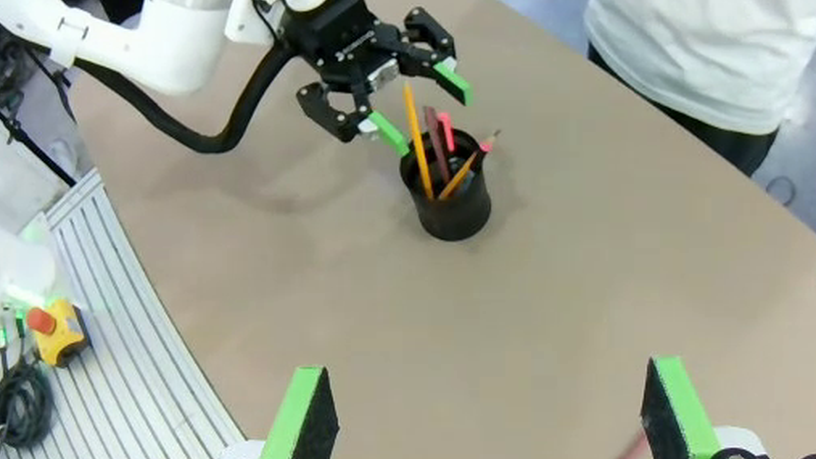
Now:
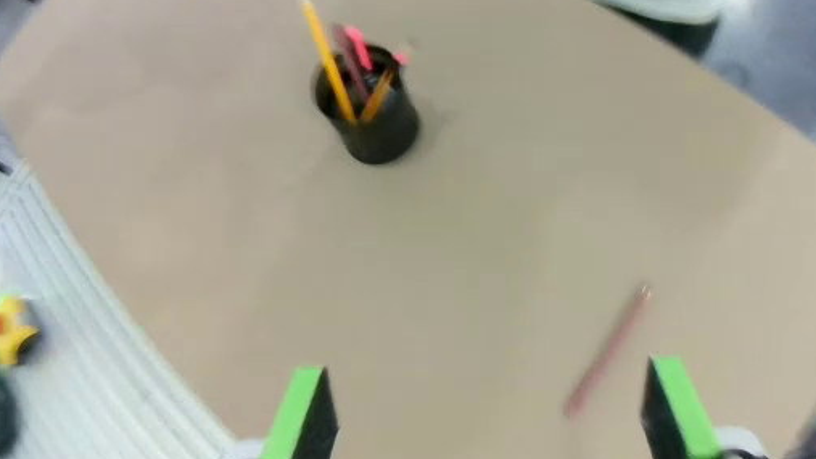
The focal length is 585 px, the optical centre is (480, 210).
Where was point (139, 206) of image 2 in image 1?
[212, 242]
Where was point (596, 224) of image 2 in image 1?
[643, 320]
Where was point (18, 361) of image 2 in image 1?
[60, 362]
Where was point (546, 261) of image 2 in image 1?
[593, 349]
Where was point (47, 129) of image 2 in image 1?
[128, 151]
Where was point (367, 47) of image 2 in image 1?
[453, 131]
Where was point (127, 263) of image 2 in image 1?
[194, 292]
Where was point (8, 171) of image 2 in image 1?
[72, 182]
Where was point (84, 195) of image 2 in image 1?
[158, 221]
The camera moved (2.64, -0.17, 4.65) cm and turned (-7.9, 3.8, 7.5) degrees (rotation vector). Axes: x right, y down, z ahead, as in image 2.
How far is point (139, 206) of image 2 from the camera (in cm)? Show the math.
Same point in image 1: (212, 242)
Lens distortion: too large to triangulate
Depth by eye: about 59.9 cm
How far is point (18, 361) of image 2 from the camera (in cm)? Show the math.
Same point in image 1: (60, 362)
Lens distortion: too large to triangulate
Depth by eye: about 68.7 cm
